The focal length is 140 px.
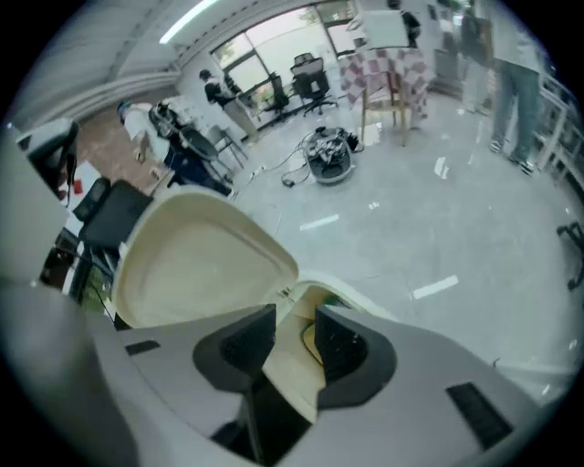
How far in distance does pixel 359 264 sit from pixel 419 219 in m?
0.39

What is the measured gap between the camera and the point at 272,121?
2.85 metres

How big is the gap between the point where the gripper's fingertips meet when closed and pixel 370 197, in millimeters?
813

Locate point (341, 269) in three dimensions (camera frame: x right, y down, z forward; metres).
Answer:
(0.219, 0.156, 0.612)

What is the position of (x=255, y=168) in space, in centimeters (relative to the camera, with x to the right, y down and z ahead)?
(-52.3, -91.9, 170.7)

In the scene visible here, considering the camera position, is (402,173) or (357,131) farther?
(357,131)

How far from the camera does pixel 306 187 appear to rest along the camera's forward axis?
39.98 inches

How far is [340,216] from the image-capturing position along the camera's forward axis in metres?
0.75

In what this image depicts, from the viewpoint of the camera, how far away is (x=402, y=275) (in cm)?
47.5

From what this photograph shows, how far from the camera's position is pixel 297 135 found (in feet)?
5.70

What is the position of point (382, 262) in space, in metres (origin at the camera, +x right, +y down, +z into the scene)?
(0.388, 0.115, 0.539)

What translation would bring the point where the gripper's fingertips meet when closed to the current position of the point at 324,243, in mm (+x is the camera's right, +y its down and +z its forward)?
(165, -11, 612)

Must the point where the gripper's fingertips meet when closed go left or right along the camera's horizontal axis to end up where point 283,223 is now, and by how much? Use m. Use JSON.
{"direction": "left", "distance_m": 0.071}

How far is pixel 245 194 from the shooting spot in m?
1.43

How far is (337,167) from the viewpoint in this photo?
942 millimetres

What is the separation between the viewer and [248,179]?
5.300 feet

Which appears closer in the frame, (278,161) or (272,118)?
(278,161)

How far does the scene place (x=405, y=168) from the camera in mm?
705

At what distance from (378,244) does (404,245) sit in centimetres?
12.3

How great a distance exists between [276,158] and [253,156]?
0.78 metres

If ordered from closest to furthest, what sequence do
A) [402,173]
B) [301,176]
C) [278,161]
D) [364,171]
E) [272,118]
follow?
[402,173]
[364,171]
[301,176]
[278,161]
[272,118]

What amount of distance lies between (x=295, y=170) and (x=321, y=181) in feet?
1.44

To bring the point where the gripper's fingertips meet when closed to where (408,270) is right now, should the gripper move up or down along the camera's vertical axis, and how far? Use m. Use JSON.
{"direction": "down", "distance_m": 0.091}

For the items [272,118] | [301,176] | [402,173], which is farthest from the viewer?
[272,118]

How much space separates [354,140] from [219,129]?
78.16 inches

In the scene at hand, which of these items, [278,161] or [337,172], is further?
[278,161]

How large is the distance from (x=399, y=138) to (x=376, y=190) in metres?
0.73
